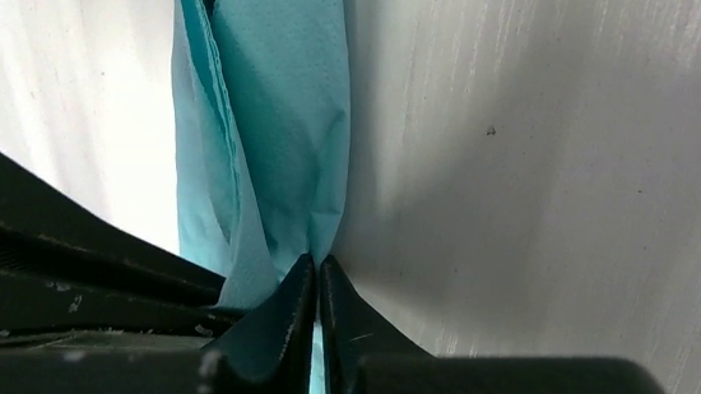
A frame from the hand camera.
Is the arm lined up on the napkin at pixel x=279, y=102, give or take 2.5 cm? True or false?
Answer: False
